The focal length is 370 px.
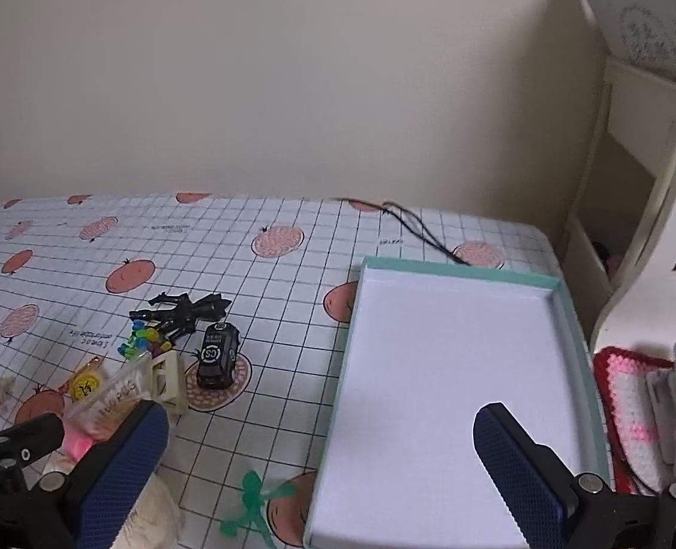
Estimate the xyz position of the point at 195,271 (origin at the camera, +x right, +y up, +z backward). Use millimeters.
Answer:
(-173, 5, -428)

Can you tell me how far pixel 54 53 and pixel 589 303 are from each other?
3.499ft

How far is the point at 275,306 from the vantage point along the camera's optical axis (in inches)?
15.10

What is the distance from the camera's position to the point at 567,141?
18.61 inches

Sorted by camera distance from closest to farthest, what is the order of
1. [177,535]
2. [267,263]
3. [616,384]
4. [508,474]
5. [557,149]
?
[508,474]
[177,535]
[616,384]
[267,263]
[557,149]

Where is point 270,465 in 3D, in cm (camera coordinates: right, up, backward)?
(-5.0, -14.6, -25.2)

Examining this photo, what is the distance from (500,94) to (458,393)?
0.424 metres

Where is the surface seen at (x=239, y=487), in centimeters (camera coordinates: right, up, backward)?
(-7.3, -16.0, -23.7)

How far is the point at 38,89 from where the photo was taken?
0.542 m

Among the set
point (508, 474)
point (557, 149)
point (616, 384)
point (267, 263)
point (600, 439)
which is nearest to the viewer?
point (508, 474)

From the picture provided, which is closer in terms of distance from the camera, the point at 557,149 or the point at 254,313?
the point at 254,313

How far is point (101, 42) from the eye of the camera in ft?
1.563

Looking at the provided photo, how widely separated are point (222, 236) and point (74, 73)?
20.31 inches

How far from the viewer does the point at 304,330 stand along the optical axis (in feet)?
1.178

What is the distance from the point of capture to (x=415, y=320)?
0.360 m

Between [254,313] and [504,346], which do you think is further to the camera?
[254,313]

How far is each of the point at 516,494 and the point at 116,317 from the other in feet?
1.380

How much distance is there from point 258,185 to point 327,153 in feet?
0.467

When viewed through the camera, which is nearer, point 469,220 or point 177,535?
point 177,535

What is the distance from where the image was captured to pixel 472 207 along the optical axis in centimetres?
58.6

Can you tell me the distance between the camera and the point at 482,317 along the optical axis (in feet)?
1.188

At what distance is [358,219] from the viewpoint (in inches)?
20.14

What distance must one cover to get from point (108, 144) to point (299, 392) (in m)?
0.650
